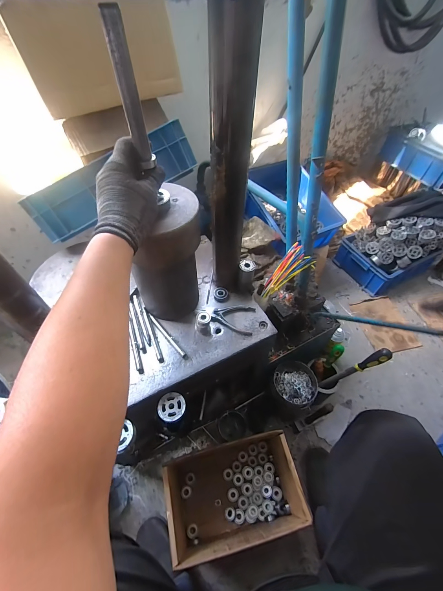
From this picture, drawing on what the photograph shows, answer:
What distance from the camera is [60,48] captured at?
0.504 meters

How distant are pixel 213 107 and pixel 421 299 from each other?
1315 millimetres

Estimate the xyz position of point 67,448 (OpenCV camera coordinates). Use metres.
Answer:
(-0.102, 0.101, 0.167)

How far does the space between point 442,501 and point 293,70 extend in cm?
68.6

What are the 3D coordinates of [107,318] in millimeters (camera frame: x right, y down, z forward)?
(-108, 22, 237)

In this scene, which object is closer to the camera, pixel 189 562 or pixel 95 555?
pixel 95 555

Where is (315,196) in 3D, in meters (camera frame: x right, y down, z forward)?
(0.187, -0.195, 0.496)

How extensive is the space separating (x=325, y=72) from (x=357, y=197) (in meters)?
1.158

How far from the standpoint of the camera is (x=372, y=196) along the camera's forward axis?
4.366 feet

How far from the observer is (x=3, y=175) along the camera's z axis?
76.0cm

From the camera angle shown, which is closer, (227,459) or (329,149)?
(227,459)

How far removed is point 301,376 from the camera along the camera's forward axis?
75.9cm

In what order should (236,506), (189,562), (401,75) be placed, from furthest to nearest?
(401,75) → (236,506) → (189,562)

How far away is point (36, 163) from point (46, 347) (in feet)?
2.849

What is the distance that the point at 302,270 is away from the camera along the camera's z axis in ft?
2.031

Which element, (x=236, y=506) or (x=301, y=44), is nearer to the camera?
(x=301, y=44)

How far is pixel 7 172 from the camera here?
76.3 cm

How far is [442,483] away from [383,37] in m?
1.548

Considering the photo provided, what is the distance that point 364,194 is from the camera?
1.355 metres

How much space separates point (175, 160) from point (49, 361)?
61.0 centimetres

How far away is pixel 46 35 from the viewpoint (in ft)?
1.585

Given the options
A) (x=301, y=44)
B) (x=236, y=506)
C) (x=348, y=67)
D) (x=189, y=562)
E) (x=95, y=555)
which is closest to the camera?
(x=95, y=555)

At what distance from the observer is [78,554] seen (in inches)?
5.89
